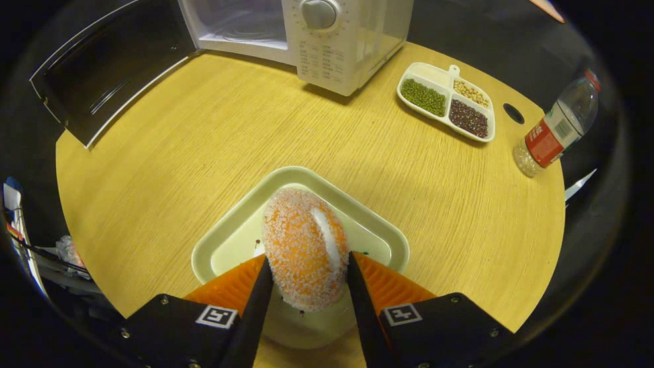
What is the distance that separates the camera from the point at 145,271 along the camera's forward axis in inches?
5.76

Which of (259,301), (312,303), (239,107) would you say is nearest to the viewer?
(259,301)

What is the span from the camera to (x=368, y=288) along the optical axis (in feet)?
0.33

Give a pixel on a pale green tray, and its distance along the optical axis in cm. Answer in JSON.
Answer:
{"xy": [227, 241], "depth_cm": 17.5}

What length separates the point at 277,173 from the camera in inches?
7.59

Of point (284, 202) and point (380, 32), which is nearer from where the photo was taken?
point (284, 202)

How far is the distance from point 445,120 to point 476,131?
0.173ft

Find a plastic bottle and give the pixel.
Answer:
[555, 124]

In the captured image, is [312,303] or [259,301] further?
[312,303]

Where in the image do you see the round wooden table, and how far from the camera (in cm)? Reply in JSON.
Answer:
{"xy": [181, 150], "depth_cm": 21.3}

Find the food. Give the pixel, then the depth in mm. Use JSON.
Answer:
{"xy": [304, 249], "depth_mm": 122}

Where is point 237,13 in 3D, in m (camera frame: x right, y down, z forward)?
(-0.167, -0.380, 0.256)

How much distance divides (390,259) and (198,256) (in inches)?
6.75

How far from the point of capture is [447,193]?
199mm

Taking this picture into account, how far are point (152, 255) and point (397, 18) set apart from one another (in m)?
0.46

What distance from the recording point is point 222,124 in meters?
0.23

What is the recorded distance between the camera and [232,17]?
266 mm

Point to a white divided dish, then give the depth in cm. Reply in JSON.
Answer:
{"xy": [447, 102], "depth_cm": 23.6}

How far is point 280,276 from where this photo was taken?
123 mm

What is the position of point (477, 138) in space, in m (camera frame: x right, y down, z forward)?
(0.192, -0.060, 0.212)

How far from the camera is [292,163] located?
0.692 ft

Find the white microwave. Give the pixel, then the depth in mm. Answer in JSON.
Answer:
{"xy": [341, 18], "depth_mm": 134}

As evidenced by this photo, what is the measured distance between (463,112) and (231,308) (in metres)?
0.33
